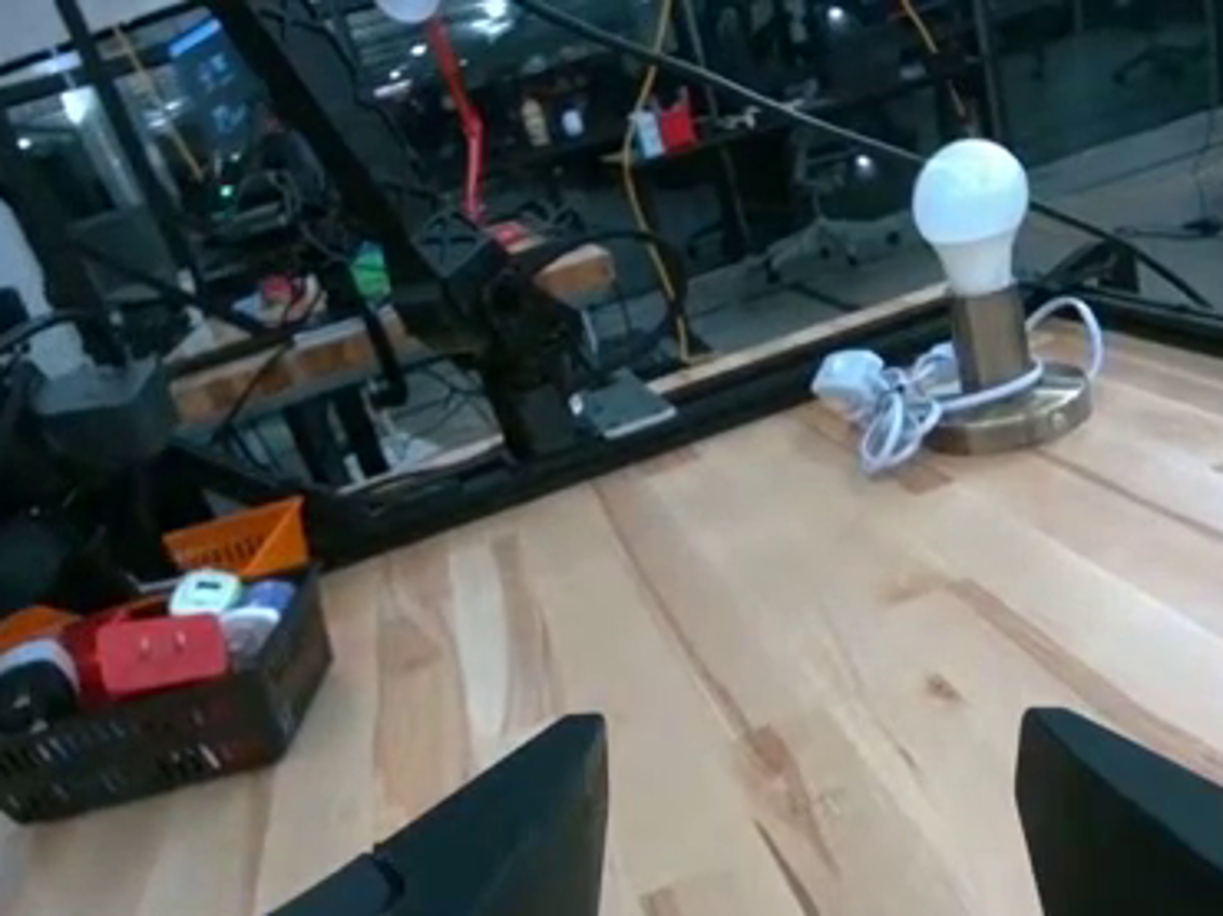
Lengthwise, the white bulb at pixel [973, 180] comes in at around 8.1 centimetres.
Edge to edge, the white bulb at pixel [973, 180] spans 5.6 centimetres.
In camera coordinates, the white bulb at pixel [973, 180] has a depth of 57.2 centimetres.
